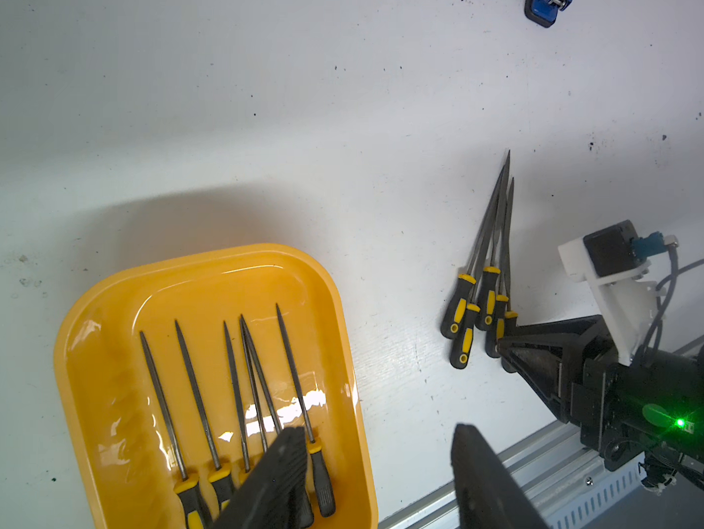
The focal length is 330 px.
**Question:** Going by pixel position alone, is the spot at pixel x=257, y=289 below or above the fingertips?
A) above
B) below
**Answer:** A)

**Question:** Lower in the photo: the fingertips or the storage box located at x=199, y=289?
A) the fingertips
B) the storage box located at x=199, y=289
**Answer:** A)

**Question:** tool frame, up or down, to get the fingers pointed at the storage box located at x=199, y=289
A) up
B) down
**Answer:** B)

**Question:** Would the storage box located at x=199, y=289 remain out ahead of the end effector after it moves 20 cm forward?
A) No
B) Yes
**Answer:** A)

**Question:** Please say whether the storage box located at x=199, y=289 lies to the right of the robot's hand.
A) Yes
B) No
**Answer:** B)

